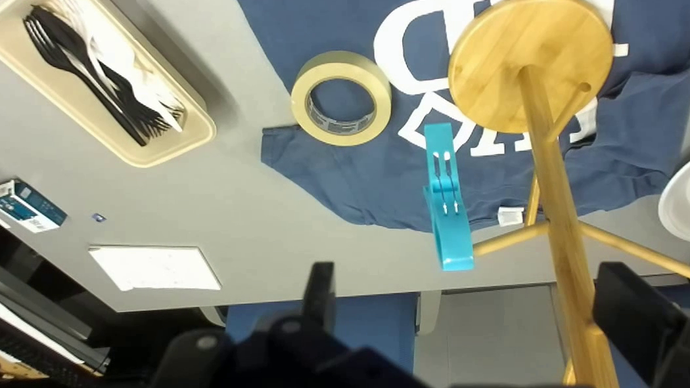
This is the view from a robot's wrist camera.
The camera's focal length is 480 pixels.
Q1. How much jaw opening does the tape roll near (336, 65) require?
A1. About 0.112 m.

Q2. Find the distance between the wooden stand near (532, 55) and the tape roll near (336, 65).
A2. About 0.199 m.

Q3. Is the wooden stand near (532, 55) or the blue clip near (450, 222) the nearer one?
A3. The blue clip.

